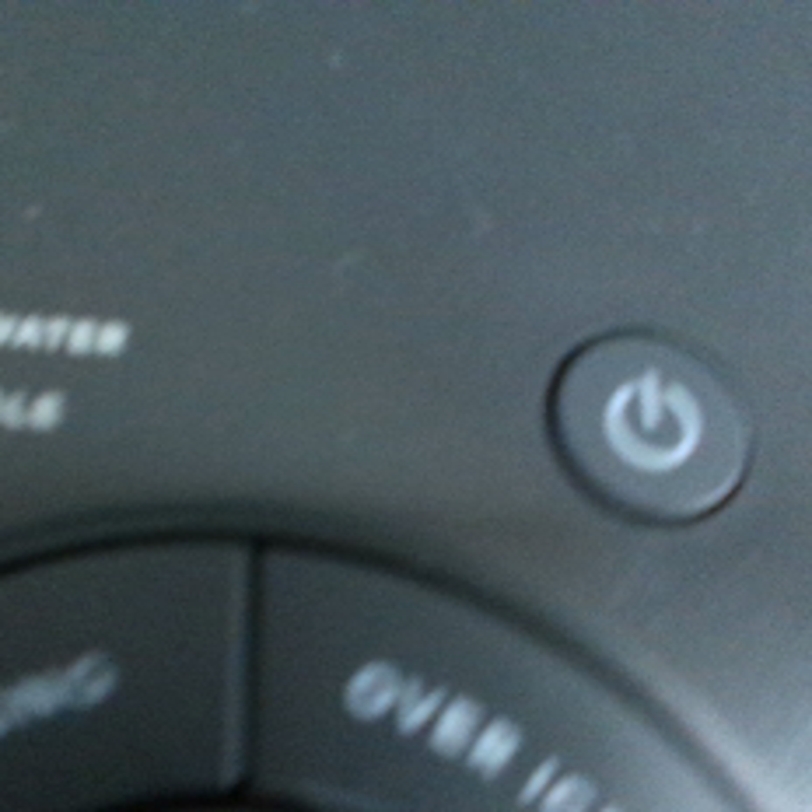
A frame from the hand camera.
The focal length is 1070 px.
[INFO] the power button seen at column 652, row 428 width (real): 1.2 cm
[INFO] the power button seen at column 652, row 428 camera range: 6.4 cm
